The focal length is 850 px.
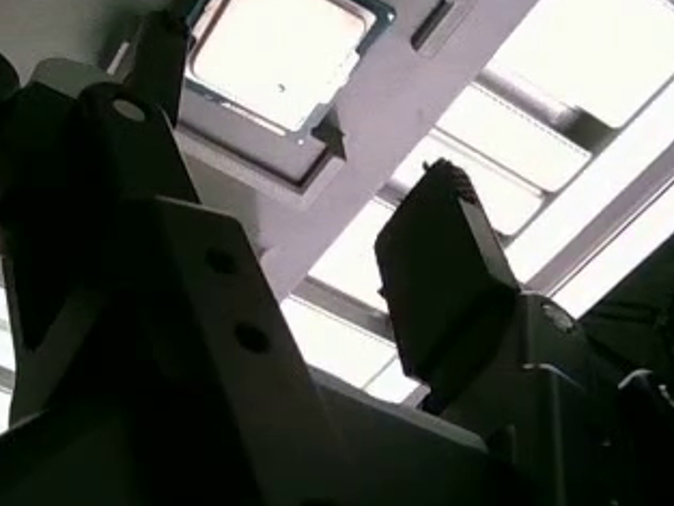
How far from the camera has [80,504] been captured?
2.59 inches

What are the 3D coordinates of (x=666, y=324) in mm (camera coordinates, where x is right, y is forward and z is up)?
(467, 1291, -99)

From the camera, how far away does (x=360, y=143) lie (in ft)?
0.68

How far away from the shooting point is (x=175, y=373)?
0.08 metres

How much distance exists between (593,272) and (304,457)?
7.63 inches

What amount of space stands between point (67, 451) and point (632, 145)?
0.621ft

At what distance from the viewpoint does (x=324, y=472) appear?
72mm

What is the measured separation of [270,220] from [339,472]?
0.15 metres

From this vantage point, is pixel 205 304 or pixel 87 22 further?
pixel 87 22

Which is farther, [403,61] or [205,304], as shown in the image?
[403,61]

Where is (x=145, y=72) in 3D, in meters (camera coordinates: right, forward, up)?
(-0.029, 0.127, 0.028)

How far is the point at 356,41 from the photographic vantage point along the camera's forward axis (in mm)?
178

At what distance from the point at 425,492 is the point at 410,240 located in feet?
0.24

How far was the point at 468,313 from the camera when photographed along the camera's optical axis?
132 mm

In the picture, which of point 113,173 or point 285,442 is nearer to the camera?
point 285,442

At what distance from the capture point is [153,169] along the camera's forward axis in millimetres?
102

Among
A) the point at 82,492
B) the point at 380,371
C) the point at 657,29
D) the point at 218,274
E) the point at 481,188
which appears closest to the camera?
the point at 82,492

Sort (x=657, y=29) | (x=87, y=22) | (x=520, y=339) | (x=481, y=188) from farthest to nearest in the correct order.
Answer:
(x=481, y=188), (x=657, y=29), (x=87, y=22), (x=520, y=339)

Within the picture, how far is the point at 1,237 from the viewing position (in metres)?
0.11

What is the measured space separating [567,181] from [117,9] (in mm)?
124

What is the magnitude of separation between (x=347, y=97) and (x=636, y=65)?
0.232 feet

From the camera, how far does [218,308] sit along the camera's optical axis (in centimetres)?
8.2

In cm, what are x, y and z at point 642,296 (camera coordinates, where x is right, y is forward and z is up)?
(47.9, 141.9, -6.5)
